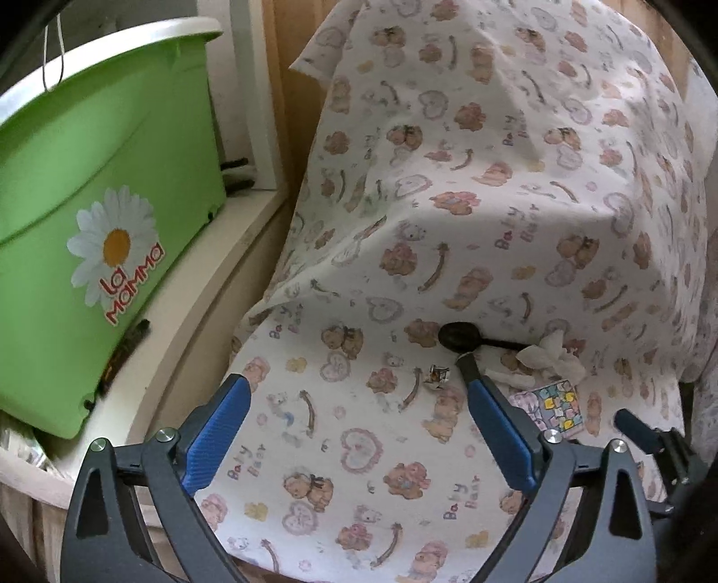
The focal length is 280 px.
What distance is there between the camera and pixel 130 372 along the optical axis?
0.199 m

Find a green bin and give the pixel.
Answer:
(103,215)

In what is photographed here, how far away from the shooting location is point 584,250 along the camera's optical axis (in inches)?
5.67

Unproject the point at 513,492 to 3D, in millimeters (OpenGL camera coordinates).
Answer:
(125, -155, -154)

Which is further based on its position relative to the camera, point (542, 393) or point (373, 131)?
point (373, 131)

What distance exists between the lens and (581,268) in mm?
156

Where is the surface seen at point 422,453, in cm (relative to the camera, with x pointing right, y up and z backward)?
(5.0, -11.8, -18.4)

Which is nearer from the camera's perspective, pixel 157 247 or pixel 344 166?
pixel 157 247

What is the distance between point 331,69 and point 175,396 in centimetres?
40.5

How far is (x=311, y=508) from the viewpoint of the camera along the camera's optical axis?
158mm

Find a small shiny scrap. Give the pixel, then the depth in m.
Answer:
[438, 373], 0.224 m

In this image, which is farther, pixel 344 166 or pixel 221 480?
pixel 344 166

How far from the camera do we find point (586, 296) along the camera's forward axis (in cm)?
17.1

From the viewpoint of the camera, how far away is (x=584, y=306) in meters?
0.179

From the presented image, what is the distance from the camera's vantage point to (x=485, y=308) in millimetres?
211

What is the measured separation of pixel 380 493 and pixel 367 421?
60 millimetres

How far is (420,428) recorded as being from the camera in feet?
0.645

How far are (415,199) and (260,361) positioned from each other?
186 millimetres

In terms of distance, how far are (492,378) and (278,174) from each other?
377mm
